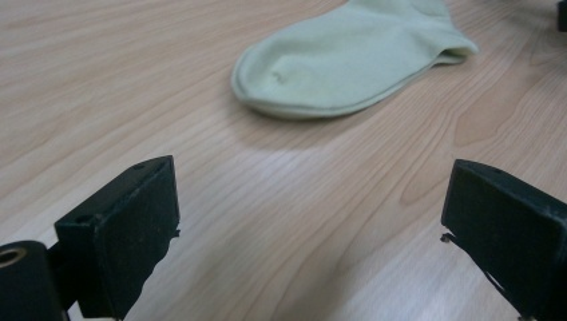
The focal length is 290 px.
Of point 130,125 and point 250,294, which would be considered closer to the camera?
point 250,294

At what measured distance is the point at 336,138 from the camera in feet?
0.53

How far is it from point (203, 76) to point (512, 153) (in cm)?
19.1

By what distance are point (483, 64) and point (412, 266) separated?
6.99 inches

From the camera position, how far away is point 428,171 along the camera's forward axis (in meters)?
0.16

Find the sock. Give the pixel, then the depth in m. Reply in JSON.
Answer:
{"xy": [348, 60], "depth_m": 0.198}

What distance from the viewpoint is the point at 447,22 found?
0.24 metres

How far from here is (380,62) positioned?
202mm

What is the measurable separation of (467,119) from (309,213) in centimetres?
12.6

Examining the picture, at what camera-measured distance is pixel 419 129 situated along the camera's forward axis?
174mm

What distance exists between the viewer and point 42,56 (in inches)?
6.44

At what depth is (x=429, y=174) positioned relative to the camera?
157mm

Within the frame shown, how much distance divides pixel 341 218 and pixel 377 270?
0.03 meters

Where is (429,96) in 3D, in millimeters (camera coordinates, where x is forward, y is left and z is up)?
(191, -96, 42)

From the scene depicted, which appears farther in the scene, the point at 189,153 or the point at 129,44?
the point at 129,44

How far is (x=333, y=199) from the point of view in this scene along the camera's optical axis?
5.54 inches

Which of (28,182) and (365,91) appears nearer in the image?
(28,182)

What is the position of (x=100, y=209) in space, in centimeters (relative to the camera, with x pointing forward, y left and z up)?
(6.1, 3.9, -1.0)
